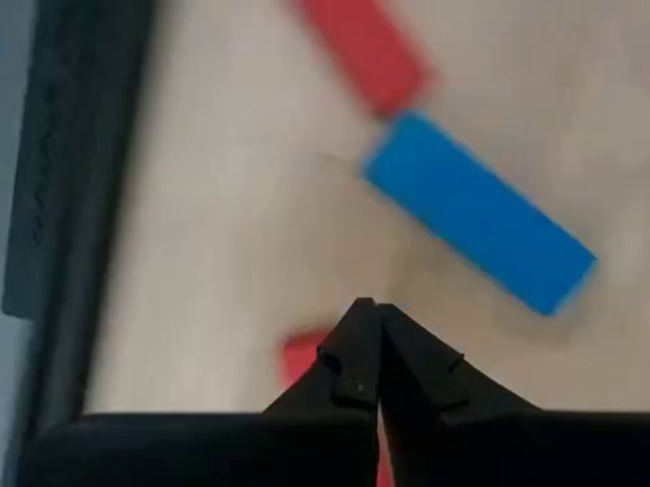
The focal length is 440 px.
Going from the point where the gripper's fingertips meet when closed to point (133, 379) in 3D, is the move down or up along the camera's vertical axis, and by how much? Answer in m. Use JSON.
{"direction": "down", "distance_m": 0.039}

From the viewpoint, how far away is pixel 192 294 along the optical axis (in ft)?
0.61

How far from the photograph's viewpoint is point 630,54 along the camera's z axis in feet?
0.52

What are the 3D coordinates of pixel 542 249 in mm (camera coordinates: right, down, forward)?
(79, 2, 156)

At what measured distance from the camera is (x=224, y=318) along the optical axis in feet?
0.61

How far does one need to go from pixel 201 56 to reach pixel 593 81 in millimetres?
149

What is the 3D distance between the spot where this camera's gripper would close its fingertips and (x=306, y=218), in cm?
7.7

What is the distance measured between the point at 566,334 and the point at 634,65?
0.349 ft

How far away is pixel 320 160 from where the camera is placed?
6.79 inches

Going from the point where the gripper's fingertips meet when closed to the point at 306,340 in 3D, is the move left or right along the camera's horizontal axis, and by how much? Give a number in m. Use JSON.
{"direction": "left", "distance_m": 0.022}

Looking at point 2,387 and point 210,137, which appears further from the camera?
point 2,387

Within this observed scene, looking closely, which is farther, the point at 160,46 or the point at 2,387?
the point at 2,387

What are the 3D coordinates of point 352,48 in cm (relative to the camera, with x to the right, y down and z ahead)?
(1.0, -6.9, 15.4)

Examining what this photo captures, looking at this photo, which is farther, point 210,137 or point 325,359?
point 210,137

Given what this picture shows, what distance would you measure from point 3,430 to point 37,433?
29mm

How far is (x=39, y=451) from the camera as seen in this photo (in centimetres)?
3.7

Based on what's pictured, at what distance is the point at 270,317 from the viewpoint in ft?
0.60

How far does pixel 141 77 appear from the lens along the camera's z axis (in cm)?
17.4

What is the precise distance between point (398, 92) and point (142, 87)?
10.0cm

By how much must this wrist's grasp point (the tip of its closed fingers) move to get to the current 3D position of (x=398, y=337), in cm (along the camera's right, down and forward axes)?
(0.0, -0.2, -2.5)

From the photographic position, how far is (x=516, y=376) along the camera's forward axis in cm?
17.8

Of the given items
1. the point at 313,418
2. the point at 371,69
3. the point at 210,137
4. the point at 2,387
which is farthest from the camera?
the point at 2,387

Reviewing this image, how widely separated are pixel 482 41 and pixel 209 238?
0.429 feet

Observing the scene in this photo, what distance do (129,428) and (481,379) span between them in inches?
1.96

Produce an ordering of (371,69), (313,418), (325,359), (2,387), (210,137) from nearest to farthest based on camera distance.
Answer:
(313,418) → (325,359) → (371,69) → (210,137) → (2,387)

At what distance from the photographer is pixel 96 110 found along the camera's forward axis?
0.546 ft

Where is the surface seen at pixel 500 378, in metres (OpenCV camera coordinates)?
(0.073, 0.056, 0.179)
